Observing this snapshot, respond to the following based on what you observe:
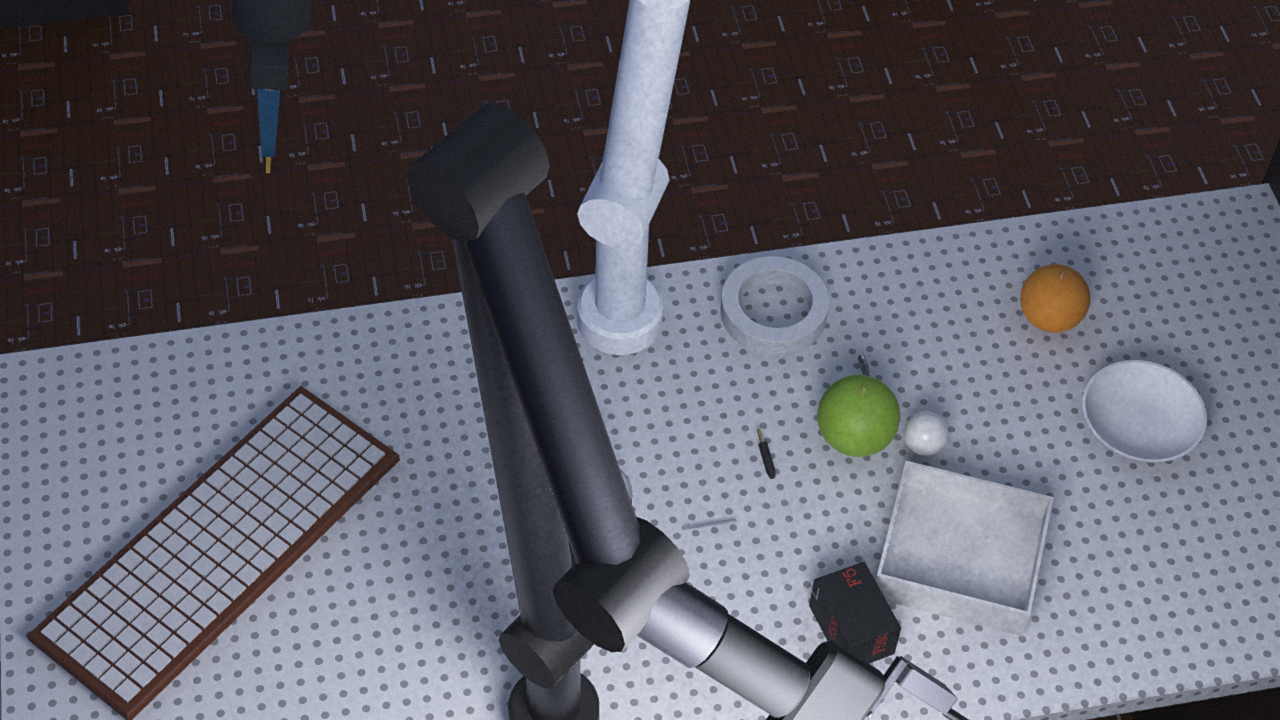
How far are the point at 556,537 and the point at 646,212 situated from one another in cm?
44.4

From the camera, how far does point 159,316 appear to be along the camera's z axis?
3.30 meters

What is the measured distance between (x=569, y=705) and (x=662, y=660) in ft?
0.44

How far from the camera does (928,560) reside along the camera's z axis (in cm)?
197.5

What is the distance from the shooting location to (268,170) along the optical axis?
209.2cm

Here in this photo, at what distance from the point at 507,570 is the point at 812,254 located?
1.617ft

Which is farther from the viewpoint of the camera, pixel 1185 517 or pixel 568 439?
pixel 1185 517

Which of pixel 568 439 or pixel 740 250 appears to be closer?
pixel 568 439

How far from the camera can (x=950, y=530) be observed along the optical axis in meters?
2.00

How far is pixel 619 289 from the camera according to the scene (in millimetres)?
2048

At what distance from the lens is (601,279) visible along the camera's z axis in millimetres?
2051

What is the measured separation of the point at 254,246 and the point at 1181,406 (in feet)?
5.79

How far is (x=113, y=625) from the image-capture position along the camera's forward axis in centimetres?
189.5

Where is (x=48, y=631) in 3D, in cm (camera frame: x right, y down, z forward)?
(-53.5, 24.5, 189.0)

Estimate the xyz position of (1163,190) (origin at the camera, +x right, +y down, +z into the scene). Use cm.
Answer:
(87.9, -28.4, 350.9)

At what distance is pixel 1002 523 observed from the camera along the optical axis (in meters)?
2.00

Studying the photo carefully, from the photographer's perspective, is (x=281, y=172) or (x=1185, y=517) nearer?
(x=1185, y=517)
